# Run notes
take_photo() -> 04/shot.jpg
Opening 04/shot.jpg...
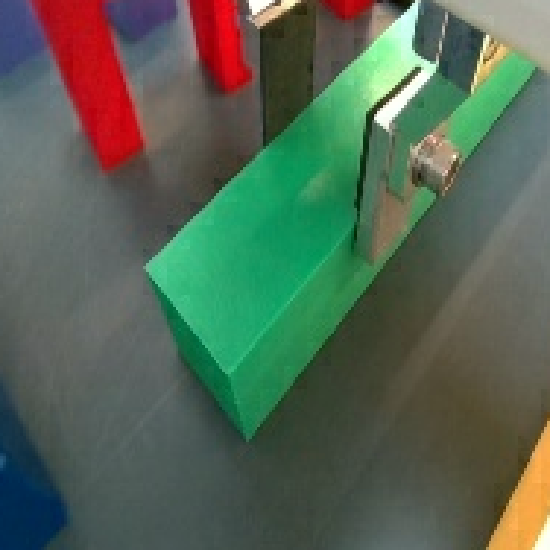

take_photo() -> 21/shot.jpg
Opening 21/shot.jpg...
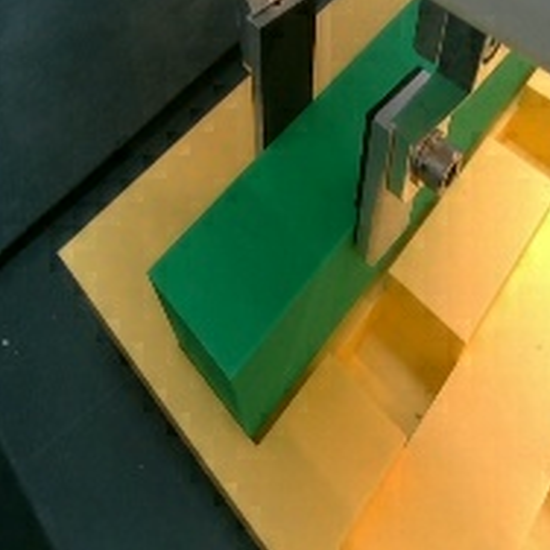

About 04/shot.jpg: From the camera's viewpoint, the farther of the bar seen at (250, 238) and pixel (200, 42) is pixel (200, 42).
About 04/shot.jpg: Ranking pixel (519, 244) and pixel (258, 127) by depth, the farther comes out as pixel (258, 127).
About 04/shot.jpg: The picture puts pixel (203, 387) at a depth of 0.154 m.
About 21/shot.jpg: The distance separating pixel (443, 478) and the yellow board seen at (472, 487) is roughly 0.009 m.
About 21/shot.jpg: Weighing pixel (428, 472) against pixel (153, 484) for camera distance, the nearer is pixel (428, 472).
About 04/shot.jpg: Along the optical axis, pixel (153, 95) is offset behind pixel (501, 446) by 0.085 m.
